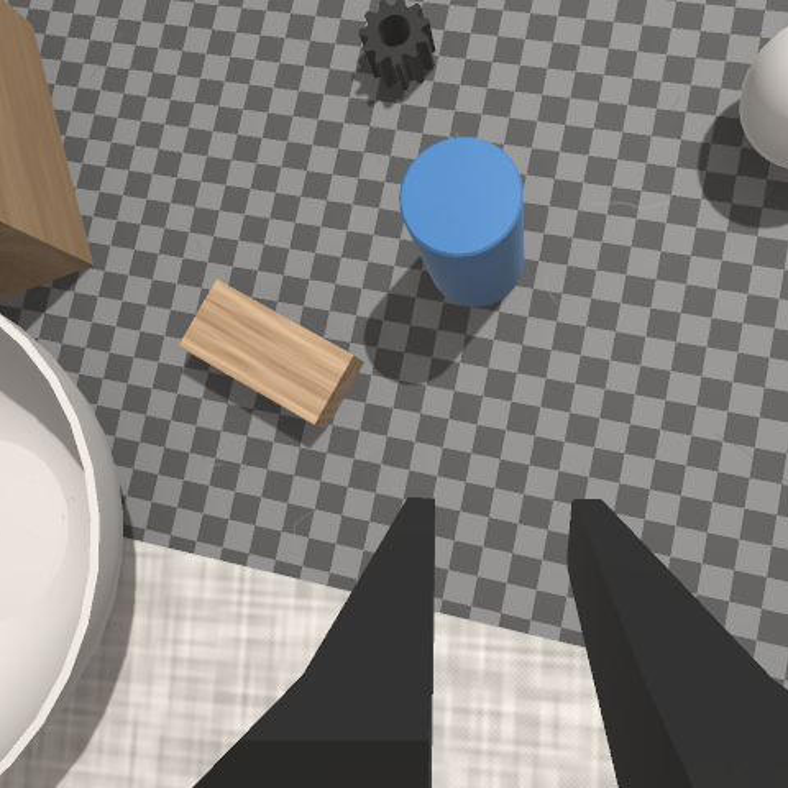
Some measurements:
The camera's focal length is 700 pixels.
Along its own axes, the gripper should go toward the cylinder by 0.002 meters to the left and 0.032 meters up.
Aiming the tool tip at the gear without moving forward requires 0.029 meters to the left and 0.091 meters up.
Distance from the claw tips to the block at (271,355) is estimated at 0.177 meters.
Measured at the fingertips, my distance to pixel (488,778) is 0.191 meters.
